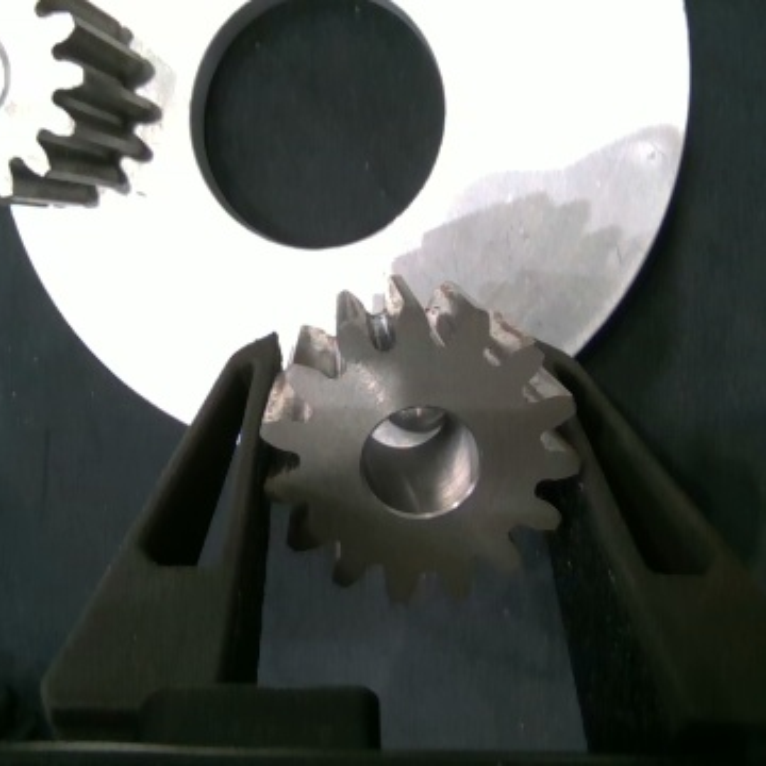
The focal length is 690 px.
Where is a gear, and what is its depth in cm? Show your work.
Pixel: (413, 490)
Endpoints: (312, 546), (524, 334)
Size in pixels = sqrt((524 - 312)^2 + (546 - 334)^2) = 300 px
True size: about 3.8 cm
Depth = focal length * true size / size in pixels = 690 * 3.8 / 300 = 8.7 cm
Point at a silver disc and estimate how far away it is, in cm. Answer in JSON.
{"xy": [533, 220], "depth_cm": 13.2}
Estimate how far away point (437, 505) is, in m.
0.090
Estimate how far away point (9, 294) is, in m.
0.159
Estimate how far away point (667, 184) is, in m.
0.128
